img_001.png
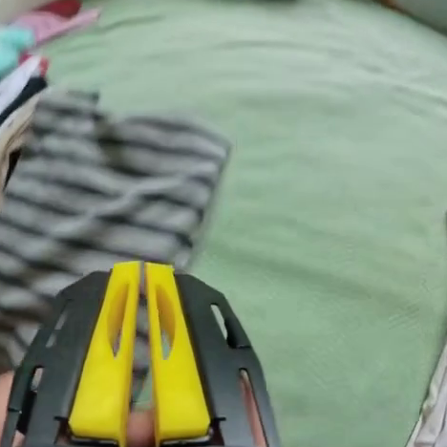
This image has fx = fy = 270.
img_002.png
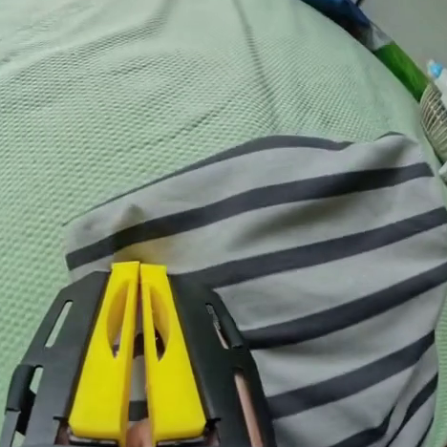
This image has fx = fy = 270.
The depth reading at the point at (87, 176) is 191 mm.
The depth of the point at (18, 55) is 243 mm.
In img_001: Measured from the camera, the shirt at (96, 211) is 275 mm away.
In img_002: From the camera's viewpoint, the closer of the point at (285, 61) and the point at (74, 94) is the point at (74, 94).
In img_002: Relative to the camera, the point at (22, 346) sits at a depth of 125 mm.
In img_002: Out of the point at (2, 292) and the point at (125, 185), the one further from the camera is the point at (125, 185).
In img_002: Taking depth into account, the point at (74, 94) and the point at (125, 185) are 129 mm apart.
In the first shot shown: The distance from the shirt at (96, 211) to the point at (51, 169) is 104 mm.
